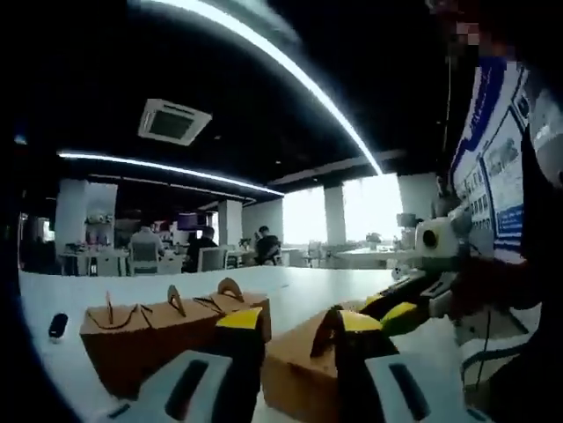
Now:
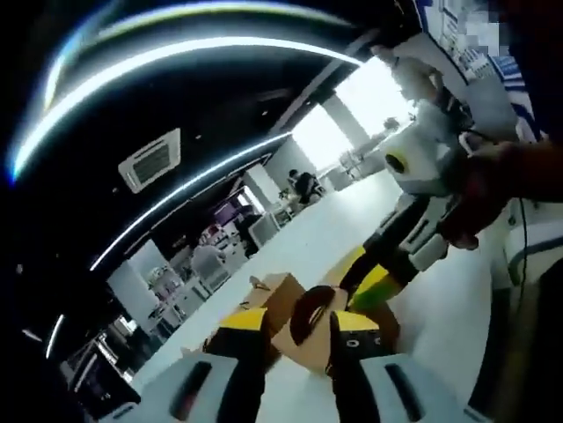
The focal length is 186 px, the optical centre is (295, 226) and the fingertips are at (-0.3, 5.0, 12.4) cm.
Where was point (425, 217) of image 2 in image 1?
[440, 280]
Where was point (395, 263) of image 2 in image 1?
[419, 303]
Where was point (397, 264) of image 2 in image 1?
[420, 304]
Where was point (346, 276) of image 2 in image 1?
[366, 307]
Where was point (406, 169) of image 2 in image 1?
[436, 245]
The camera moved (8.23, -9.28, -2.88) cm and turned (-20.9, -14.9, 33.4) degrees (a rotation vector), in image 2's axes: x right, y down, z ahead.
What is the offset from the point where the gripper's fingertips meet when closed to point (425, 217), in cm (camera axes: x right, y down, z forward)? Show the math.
Same point in image 1: (440, 280)
Lens distortion: too large to triangulate
Depth by eye ≈ 13.4 cm
Right of the camera ≈ 11.3 cm
Down from the camera ≈ -0.8 cm
Offset = (right, down, depth) − fingertips = (11.3, -0.8, 13.4) − (-0.3, 5.0, 12.4) = (11.6, -5.8, 1.0) cm
If I closed now, would that point be between the fingertips? no
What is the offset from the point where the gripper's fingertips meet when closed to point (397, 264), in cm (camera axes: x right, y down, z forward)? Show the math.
Same point in image 1: (420, 304)
Lens distortion: too large to triangulate
Depth by eye ≈ 13.3 cm
Right of the camera ≈ 8.3 cm
Down from the camera ≈ 3.1 cm
Offset = (right, down, depth) − fingertips = (8.3, 3.1, 13.3) − (-0.3, 5.0, 12.4) = (8.6, -1.9, 0.9) cm
If I closed now, would that point be between the fingertips? no
